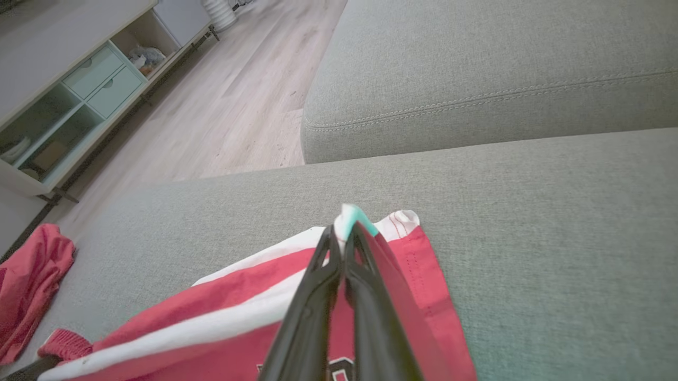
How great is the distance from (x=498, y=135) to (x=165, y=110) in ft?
7.256

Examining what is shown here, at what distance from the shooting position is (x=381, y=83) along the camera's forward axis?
1.190 ft

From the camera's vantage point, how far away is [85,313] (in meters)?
0.275

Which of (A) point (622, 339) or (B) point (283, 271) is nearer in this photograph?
(A) point (622, 339)

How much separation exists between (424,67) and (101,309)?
472 mm

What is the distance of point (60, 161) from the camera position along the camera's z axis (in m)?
1.551

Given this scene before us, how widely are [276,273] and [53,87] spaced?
2236 mm

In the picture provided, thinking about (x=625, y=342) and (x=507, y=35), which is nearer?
(x=625, y=342)

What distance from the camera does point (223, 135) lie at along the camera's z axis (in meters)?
1.262

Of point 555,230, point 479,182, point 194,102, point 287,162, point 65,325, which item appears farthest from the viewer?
point 194,102

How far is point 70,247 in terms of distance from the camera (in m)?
0.374

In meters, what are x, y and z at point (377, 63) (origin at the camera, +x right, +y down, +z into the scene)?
(0.056, -0.219, 0.381)

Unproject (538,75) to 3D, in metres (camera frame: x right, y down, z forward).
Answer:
(0.219, -0.152, 0.280)

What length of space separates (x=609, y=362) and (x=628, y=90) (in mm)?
302

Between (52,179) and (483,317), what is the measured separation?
2.165 m

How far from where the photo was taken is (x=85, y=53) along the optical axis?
59.61 inches

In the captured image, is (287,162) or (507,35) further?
(287,162)

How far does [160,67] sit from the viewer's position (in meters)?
1.978

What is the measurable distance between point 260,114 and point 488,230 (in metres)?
1.271

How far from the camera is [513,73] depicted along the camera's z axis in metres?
0.291

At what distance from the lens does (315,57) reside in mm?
1386

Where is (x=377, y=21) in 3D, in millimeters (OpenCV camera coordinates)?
(67, -336, 454)

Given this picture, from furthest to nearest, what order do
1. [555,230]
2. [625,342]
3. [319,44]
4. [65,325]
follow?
[319,44], [65,325], [555,230], [625,342]
